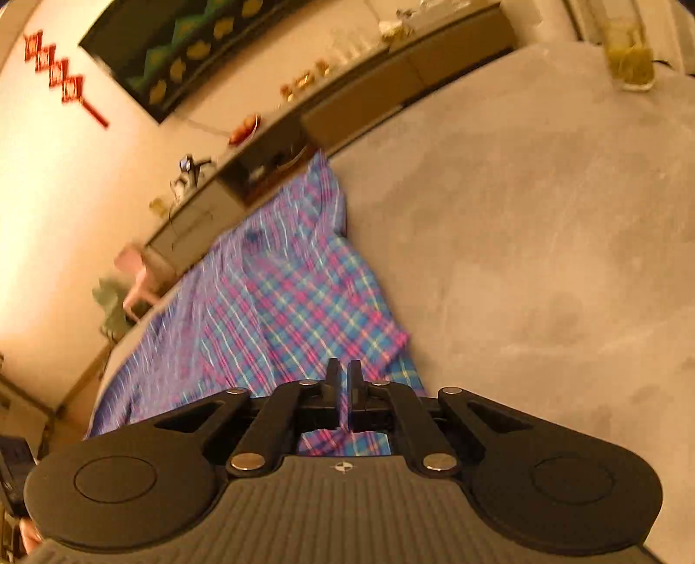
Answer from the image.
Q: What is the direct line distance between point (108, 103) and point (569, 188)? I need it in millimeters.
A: About 2171 millimeters, straight-line.
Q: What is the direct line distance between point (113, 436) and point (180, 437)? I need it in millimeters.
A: About 18 millimeters, straight-line.
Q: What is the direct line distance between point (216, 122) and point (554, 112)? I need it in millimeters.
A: About 1786 millimeters, straight-line.
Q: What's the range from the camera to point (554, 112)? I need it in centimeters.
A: Point (554, 112) sits about 28.8 centimeters away.
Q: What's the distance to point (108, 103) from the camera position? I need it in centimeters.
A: Its depth is about 127.7 centimeters.
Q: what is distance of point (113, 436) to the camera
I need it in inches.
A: About 2.2 inches from the camera.
